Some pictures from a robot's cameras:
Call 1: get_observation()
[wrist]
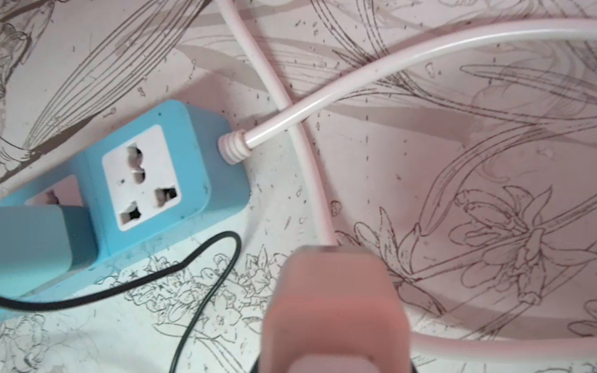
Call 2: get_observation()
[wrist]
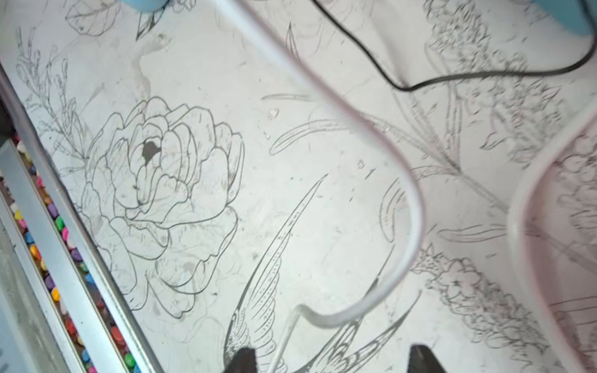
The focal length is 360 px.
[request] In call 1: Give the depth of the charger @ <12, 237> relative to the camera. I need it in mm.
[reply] 143
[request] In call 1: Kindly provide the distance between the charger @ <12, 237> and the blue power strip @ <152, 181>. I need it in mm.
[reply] 49
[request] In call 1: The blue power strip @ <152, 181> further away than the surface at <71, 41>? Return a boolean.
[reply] False
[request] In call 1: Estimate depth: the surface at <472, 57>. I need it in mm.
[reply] 143
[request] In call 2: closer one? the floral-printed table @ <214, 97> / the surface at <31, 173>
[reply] floral-printed table @ <214, 97>
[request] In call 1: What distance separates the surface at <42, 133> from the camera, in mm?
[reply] 229
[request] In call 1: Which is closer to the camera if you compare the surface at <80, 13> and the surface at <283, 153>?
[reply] surface at <283, 153>
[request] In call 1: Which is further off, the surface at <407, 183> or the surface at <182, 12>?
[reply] surface at <182, 12>
